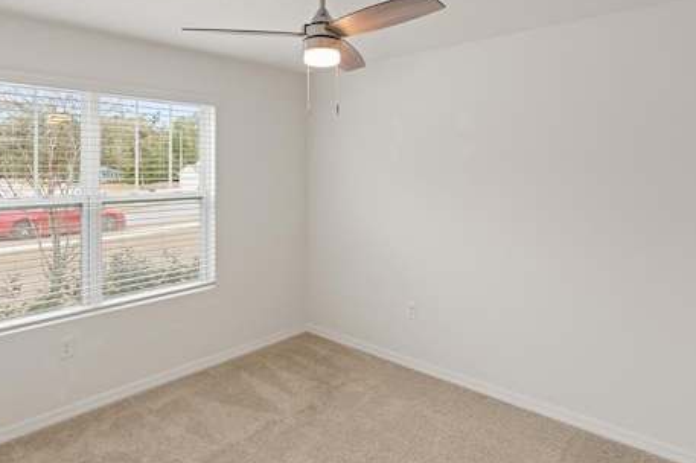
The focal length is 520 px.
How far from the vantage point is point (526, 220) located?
10.7ft

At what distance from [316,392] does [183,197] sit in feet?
5.43

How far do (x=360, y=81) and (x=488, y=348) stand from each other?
85.9 inches

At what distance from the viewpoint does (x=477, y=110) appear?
3421 millimetres

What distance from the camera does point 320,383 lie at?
360 cm

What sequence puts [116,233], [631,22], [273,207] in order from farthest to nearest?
[273,207] > [116,233] > [631,22]

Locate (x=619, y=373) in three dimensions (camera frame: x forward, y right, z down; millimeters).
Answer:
(2970, 1501, 791)

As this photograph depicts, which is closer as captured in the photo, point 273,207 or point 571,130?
point 571,130

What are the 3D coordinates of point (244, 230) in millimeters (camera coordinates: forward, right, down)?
(4062, -829, -7)

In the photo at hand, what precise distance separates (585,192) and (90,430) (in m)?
3.14

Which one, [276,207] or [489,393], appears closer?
[489,393]

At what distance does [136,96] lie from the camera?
325 centimetres

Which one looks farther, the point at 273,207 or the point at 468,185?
the point at 273,207

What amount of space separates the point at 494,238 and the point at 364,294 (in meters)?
1.22

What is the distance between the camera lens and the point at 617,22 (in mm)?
2835

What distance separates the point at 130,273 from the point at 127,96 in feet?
3.80

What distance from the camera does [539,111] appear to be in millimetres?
3155

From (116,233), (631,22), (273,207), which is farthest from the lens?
(273,207)

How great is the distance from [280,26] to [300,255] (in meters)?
2.15

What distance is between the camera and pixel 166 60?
3.40 meters

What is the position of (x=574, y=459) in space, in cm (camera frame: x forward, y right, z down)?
(277, 117, 118)

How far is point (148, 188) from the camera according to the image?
11.3 ft

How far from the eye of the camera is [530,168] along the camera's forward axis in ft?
10.6
